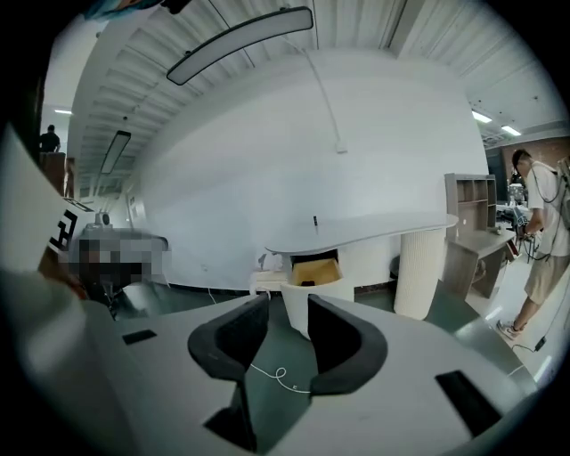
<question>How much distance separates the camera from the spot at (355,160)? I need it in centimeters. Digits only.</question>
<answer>94.0</answer>
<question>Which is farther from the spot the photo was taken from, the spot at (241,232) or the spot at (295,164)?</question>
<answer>spot at (241,232)</answer>
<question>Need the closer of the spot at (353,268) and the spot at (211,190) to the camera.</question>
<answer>spot at (353,268)</answer>
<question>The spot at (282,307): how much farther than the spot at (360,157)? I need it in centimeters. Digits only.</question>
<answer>26.1</answer>
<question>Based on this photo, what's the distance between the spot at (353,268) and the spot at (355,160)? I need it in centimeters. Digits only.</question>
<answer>91.9</answer>
